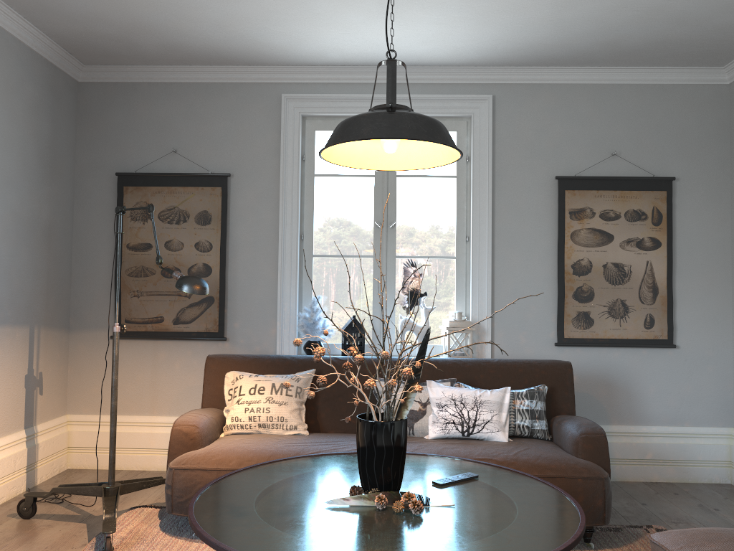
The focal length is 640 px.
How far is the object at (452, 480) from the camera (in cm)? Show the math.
Edges: (433, 485), (477, 474)
Actual size: about 17.4 cm
Size in the image = sqrt((477 - 433)^2 + (485 - 474)^2) = 45 px
Distance = focal length * actual size / size in the image = 640 * 17.4 / 45 = 247.5 cm
